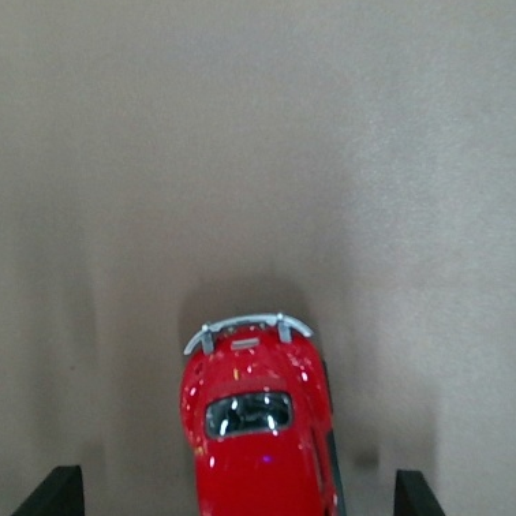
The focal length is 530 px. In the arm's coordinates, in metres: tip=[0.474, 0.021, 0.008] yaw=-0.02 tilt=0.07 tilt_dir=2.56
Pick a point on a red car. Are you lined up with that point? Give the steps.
Red car: pixel (265, 481)
Spot straight below the gripper: (244, 483)
Gap right in the image ≈ 0.009 m
Gap up in the image ≈ 0.011 m
Image right, in the arm's axes = (cos(yaw), sin(yaw)) = (cos(-0.02), sin(-0.02)) = (1.000, -0.020)
Image up, in the arm's axes = (-sin(yaw), cos(yaw)) = (0.020, 1.000)
Move = gap right × image right + gap up × image up = 0.009 × (1.000, -0.020) + 0.011 × (0.020, 1.000) = (0.009, 0.011) m
Target = tip + move = (0.474, 0.021) + (0.009, 0.011) = (0.483, 0.032) m
Length of the move = √(0.009² + 0.011²) = 0.014 m
Lined up (within 0.02 m)? 0.014 < 0.02, so yes
